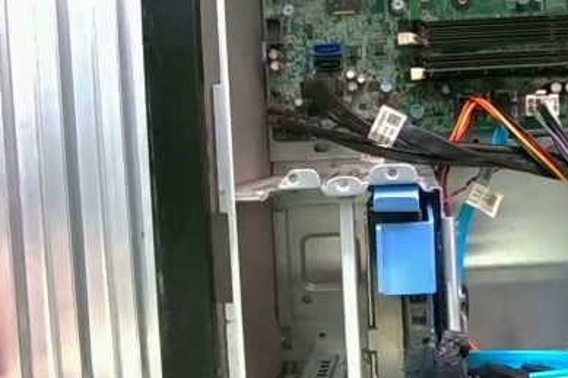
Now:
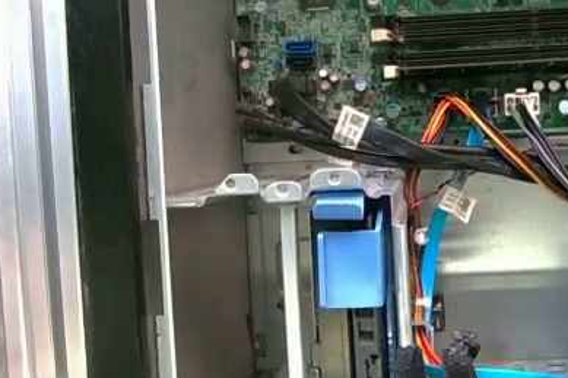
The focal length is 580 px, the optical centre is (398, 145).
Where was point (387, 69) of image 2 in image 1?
[414, 71]
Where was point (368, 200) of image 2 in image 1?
[422, 193]
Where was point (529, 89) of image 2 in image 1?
[548, 91]
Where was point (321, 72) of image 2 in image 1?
[349, 73]
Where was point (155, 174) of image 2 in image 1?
[225, 169]
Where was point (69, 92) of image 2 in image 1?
[144, 92]
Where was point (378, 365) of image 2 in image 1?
[430, 348]
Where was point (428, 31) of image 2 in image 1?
[451, 35]
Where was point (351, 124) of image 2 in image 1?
[387, 124]
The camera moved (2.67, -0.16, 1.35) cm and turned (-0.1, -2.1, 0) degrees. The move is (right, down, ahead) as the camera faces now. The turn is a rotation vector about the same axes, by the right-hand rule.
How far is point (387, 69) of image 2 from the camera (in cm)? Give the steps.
Same point in image 1: (414, 71)
Lens distortion: small
With the camera's turn undone = (414, 71) rotated by (0.1, 2.1, 0) degrees = (435, 70)
Disparity in x = 435 - 387 = 48 px
Pixels from centre = 435 - 398 = 37 px
Depth = (focal length * move right - pixels from centre * move ahead) / disparity = (580 * 2.67 - 37 * 1.35) / 48 = (1548.6 - 49.95) / 48 = 1498.65 / 48 = 31.2 cm
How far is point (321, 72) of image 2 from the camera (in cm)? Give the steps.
Same point in image 1: (349, 73)
Lens distortion: small
With the camera's turn undone = (349, 73) rotated by (0.1, 2.1, 0) degrees = (370, 72)
Disparity in x = 370 - 321 = 49 px
Pixels from centre = 370 - 398 = -28 px
Depth = (focal length * move right - pixels from centre * move ahead) / disparity = (580 * 2.67 - (-28) * 1.35) / 49 = (1548.6 - (-37.8)) / 49 = 1586.4 / 49 = 32.4 cm
